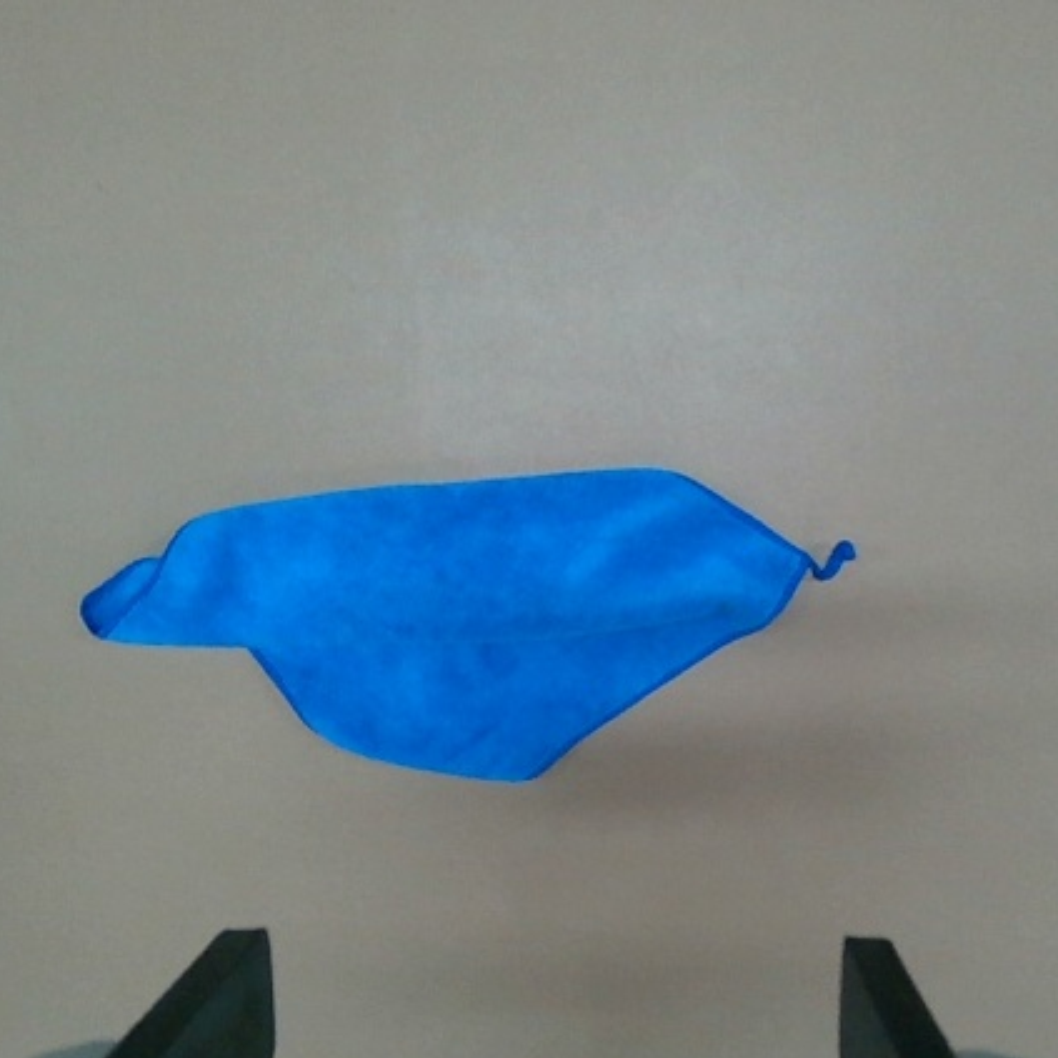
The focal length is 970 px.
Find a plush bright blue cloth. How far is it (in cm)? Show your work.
Pixel: (448, 626)
Opposite edges: (461, 483), (482, 775)
Apparent span = sqrt((482 - 461)^2 + (775 - 483)^2) = 293 px
Physical span: about 16.6 cm
Distance from the camera = focal length * physical span / apparent span = 970 * 16.6 / 293 = 55.0 cm
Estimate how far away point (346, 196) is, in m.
0.506
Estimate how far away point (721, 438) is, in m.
0.524
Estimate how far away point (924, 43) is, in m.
0.489
